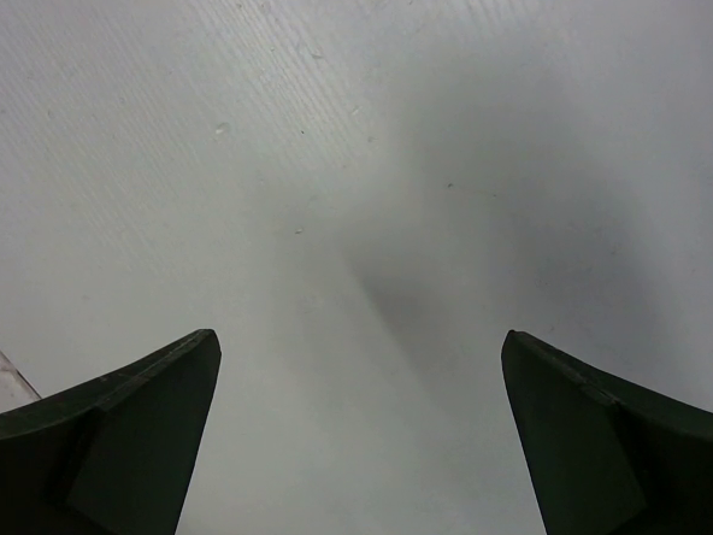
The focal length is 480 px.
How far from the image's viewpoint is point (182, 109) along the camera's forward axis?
0.201 meters

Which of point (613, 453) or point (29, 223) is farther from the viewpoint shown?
point (29, 223)

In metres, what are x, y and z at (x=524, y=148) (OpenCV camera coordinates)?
(0.063, -0.044, 0.177)

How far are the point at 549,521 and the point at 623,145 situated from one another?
12.9 centimetres

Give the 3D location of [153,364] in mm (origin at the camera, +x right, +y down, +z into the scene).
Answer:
(-48, 23, 111)

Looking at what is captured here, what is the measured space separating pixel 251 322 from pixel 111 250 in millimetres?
80

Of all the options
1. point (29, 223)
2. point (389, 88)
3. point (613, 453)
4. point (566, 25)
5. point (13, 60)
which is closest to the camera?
point (613, 453)

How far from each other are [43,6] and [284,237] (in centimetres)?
13.7

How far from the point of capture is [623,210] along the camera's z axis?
17.7 centimetres

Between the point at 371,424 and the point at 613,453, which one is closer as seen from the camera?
the point at 613,453

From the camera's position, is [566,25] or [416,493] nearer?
[566,25]

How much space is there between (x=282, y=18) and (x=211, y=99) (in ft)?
0.145

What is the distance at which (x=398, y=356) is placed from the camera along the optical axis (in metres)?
0.225

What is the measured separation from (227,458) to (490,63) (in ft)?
0.819

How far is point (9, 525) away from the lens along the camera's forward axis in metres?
0.063

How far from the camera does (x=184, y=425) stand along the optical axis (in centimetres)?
12.2

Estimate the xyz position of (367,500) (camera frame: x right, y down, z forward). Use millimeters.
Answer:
(6, 133, 267)

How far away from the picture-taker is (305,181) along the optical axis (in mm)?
201

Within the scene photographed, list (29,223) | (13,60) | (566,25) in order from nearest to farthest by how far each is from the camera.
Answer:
(566,25)
(13,60)
(29,223)

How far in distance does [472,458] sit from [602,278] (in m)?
0.112

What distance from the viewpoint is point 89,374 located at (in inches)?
10.94

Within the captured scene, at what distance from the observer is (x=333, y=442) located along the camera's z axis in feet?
0.839

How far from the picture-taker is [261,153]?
0.658 ft
